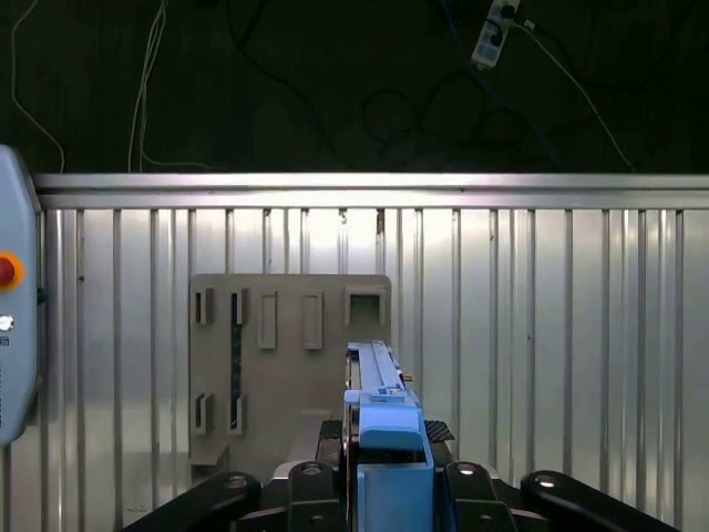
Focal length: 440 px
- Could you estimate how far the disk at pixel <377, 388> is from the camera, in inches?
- about 6.7 in
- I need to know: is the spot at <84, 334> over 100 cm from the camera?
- nope
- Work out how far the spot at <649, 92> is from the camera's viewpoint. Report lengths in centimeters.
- about 130.4 cm
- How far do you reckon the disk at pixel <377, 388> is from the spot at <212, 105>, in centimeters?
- about 132.4 cm
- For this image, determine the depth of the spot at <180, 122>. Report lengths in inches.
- about 51.3 in
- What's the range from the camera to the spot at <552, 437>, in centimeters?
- about 46.5 cm
